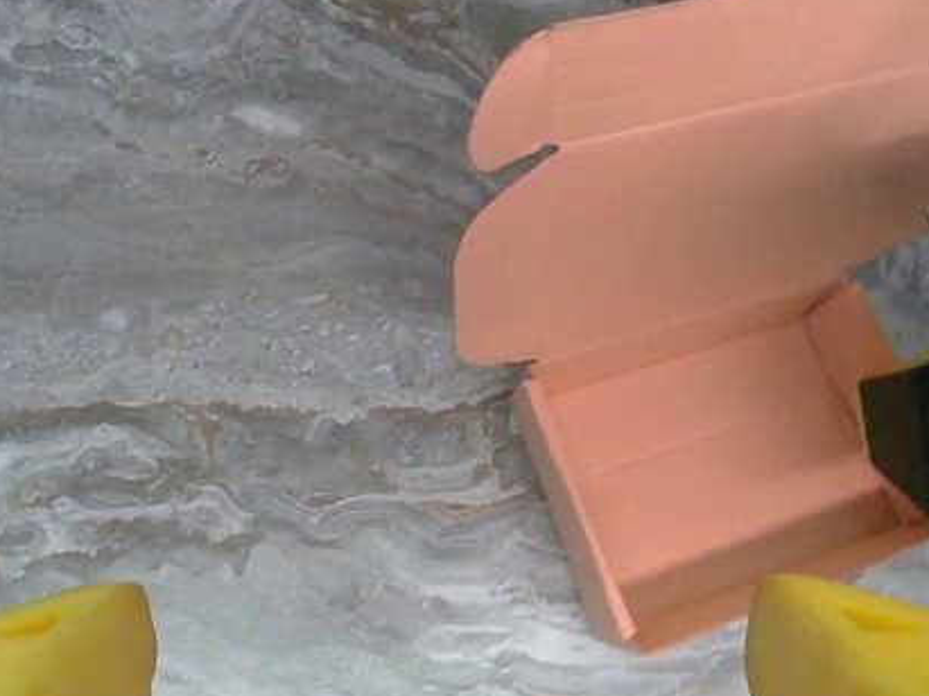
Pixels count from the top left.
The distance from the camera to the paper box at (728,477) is 14.7 in.
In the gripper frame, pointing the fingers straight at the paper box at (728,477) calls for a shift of 4.7 in to the right and 6.2 in down.
